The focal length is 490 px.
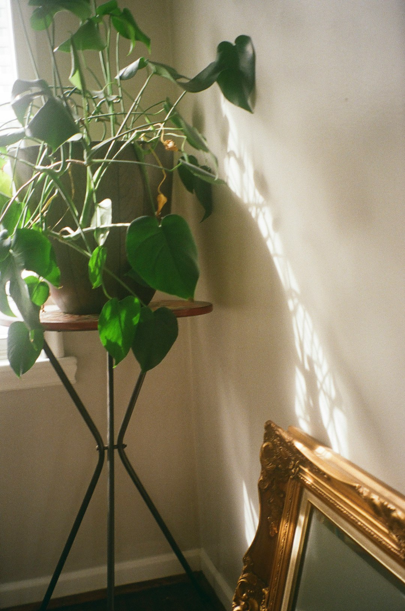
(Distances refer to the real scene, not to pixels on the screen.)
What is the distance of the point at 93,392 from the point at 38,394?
0.54 ft

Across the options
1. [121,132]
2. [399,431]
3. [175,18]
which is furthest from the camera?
[175,18]

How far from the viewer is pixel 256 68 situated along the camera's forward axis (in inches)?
37.4

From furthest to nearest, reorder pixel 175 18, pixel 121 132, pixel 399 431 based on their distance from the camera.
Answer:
pixel 175 18, pixel 121 132, pixel 399 431

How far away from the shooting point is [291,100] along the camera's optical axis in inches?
32.7

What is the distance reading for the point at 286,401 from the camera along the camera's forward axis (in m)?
0.97

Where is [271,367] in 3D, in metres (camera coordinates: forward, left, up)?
(1.02, -0.14, -0.13)

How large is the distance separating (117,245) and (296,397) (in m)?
0.47

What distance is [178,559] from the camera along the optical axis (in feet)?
5.15

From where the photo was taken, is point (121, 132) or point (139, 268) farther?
point (121, 132)

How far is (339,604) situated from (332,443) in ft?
0.76

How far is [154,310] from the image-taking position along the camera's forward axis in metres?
1.00

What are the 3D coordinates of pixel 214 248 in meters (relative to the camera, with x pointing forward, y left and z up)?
(1.29, -0.03, 0.15)

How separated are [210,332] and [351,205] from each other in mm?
758

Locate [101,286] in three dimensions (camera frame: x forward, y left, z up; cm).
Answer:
(106, 22, 4)

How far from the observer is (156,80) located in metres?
1.50

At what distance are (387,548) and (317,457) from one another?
18 cm

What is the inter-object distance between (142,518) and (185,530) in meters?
0.16

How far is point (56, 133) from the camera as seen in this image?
2.19ft

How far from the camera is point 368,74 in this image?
0.62m

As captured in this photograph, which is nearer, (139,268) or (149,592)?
(139,268)

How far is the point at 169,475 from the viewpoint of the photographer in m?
1.60
